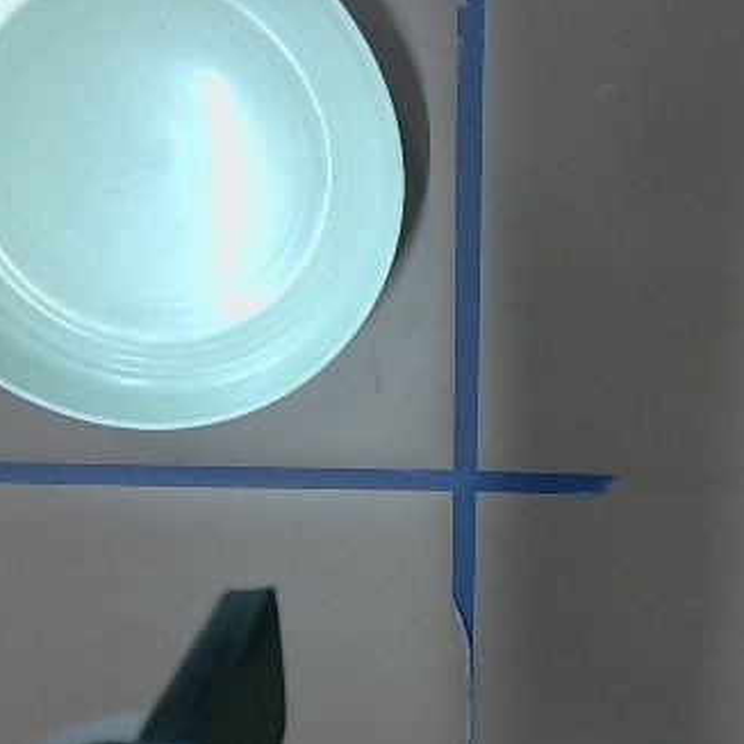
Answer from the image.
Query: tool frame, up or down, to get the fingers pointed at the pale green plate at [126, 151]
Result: up
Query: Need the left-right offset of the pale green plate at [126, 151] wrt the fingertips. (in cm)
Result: left by 16cm
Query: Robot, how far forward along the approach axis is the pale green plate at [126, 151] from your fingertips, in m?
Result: 0.25m
